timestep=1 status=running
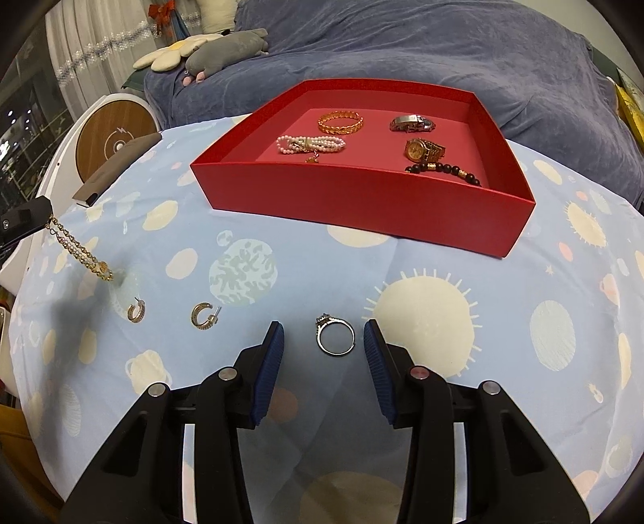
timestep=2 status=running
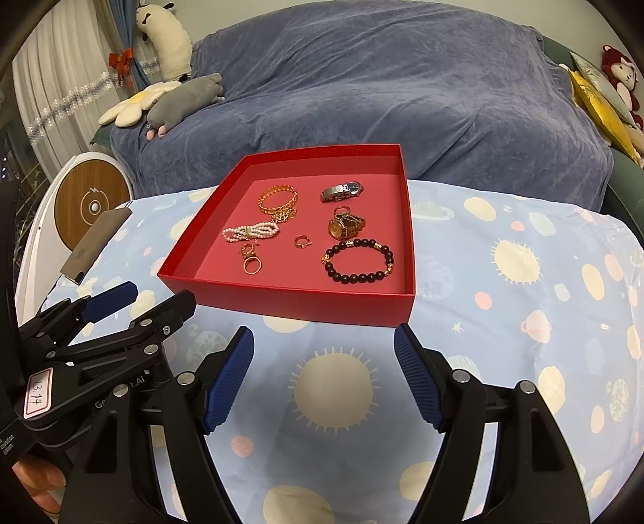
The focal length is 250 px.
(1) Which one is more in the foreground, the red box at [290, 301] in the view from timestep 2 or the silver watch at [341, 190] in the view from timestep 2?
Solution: The red box
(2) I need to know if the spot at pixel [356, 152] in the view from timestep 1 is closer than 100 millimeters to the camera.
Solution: Nope
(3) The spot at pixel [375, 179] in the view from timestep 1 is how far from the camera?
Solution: About 127 millimeters
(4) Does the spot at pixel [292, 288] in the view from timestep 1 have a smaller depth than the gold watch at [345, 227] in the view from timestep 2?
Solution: Yep
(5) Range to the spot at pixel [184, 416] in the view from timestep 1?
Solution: About 62 millimeters
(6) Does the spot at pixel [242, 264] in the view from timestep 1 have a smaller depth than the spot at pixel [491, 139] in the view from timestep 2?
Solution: Yep
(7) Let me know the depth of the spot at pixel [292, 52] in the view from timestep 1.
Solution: About 783 millimeters
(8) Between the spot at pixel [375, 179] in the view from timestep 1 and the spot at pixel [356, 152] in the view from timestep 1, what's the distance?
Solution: About 119 millimeters
